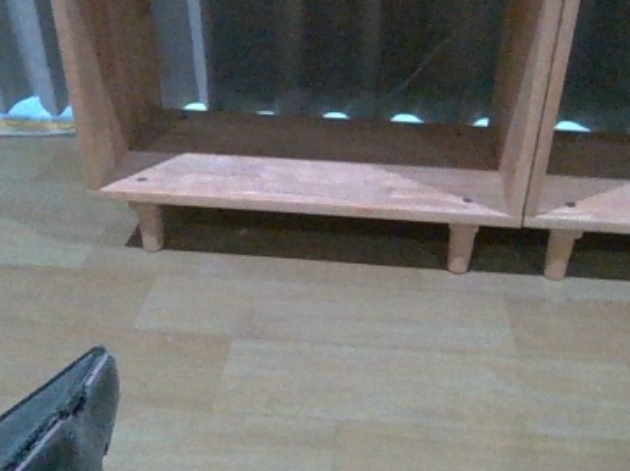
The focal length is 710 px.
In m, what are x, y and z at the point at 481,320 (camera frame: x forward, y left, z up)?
(0.914, -0.217, -0.112)

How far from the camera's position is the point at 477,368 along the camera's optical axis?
84.4 centimetres

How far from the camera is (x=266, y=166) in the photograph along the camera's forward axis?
1.060 m

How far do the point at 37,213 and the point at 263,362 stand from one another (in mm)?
491

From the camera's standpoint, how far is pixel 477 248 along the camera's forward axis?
1.051 meters

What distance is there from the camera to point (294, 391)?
2.670 feet

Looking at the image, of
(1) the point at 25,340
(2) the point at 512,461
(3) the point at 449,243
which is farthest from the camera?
(3) the point at 449,243

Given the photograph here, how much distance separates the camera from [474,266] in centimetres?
101.3

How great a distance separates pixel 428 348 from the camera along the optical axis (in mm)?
870

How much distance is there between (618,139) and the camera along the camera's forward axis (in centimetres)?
114.1

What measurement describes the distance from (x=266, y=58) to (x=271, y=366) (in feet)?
1.907

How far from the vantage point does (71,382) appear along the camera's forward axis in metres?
0.089

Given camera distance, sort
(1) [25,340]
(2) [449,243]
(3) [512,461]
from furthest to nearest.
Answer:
(2) [449,243] > (1) [25,340] > (3) [512,461]

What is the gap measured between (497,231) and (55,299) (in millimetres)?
654

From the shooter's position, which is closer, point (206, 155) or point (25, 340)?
point (25, 340)

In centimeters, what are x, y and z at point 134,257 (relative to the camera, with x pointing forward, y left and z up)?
(101.6, 25.9, -3.2)

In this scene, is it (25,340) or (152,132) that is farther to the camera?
(152,132)

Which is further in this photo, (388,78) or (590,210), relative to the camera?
(388,78)

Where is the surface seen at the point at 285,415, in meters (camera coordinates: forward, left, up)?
(0.781, 0.032, -0.200)

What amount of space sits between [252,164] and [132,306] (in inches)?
11.12

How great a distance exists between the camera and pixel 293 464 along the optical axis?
727 mm

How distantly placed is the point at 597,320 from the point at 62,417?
0.926 meters

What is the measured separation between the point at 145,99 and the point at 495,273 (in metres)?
0.597
